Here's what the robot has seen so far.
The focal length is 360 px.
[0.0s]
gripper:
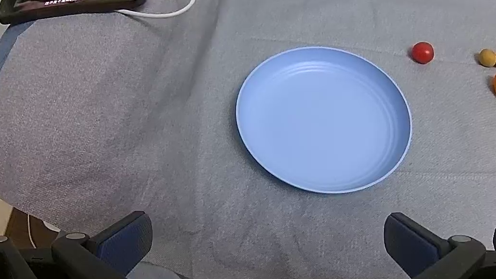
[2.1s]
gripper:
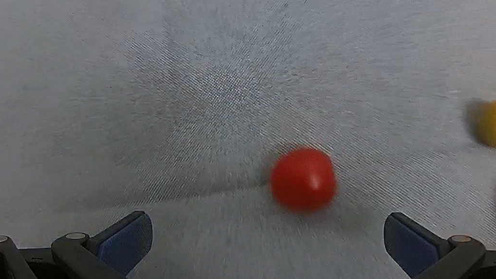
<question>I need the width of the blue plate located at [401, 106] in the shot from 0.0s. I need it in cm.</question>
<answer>19.3</answer>
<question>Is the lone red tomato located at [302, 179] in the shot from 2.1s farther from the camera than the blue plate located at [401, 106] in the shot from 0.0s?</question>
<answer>No</answer>
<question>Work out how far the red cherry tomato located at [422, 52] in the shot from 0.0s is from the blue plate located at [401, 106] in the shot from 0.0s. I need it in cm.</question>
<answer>11.4</answer>
